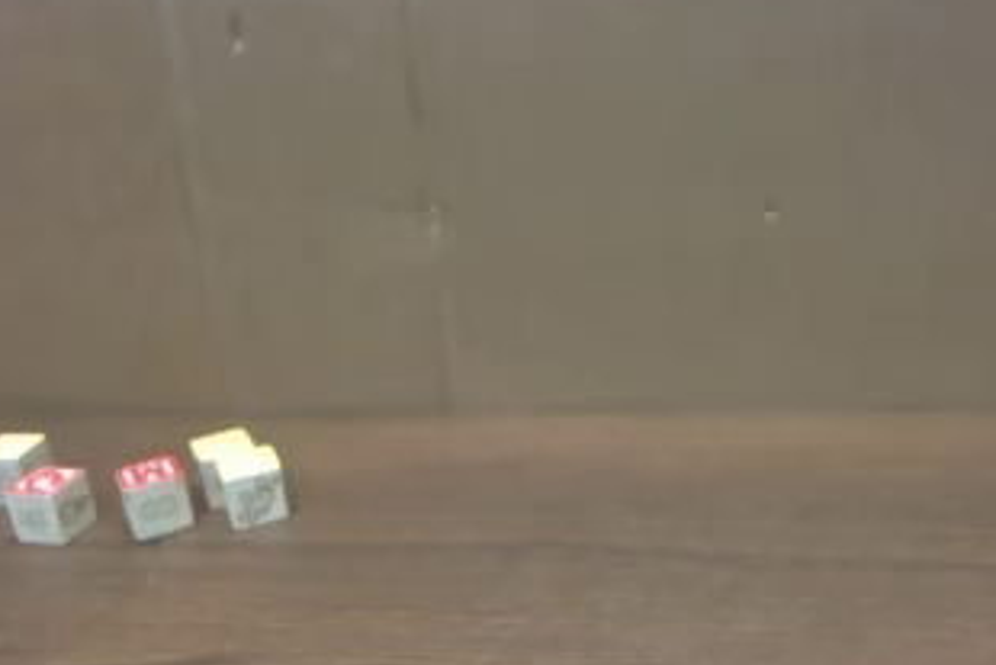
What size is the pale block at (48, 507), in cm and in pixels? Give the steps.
True span ≈ 4.1 cm
Endpoints: (13, 519), (93, 493)
Apparent span = sqrt((93 - 13)^2 + (519 - 493)^2) = 84 px
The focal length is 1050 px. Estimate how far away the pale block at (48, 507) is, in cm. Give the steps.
Depth = focal length * true span / apparent span = 1050 * 4.1 / 84 = 51.2 cm
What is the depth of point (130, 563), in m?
0.51
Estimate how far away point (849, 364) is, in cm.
59.5
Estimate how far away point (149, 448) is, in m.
0.64
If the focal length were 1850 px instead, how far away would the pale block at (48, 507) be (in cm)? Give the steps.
Depth = focal length * true span / apparent span = 1850 * 4.1 / 84 = 90.3 cm
